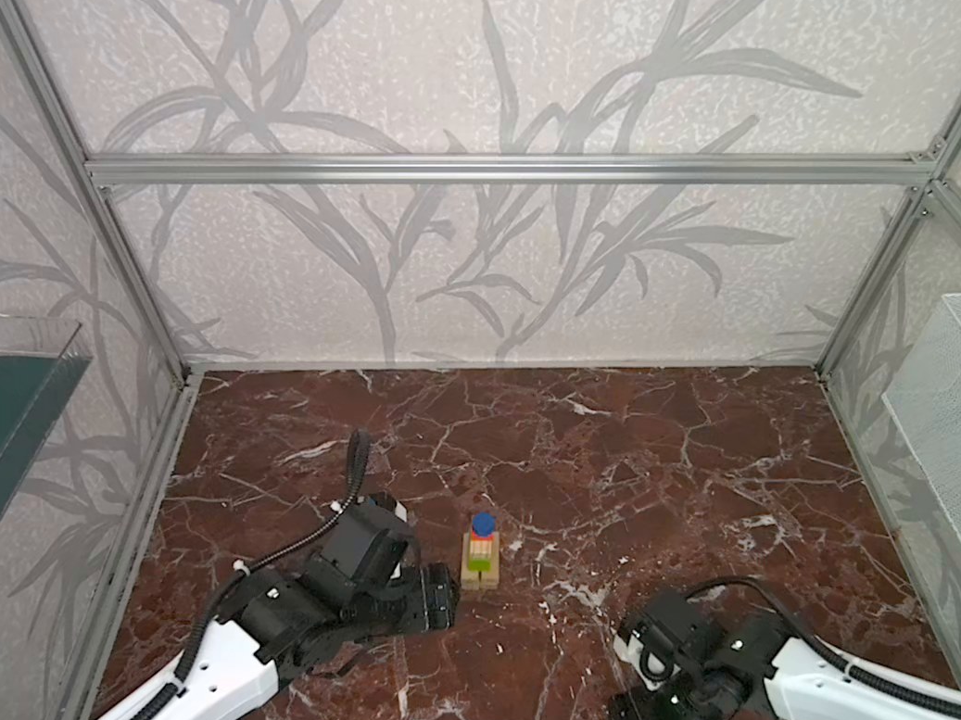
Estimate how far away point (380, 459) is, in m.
1.11
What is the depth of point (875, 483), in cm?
114.2
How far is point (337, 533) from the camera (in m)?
0.59
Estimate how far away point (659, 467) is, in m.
1.11
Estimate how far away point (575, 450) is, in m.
1.13
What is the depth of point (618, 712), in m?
0.74
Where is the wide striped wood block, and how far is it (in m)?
(481, 549), 0.922 m
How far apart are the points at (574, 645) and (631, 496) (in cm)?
26.6
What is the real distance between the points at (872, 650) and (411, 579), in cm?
65.0
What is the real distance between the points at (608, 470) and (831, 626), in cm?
37.8
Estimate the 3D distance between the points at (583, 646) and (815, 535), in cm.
40.8
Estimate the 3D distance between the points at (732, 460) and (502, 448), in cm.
37.6
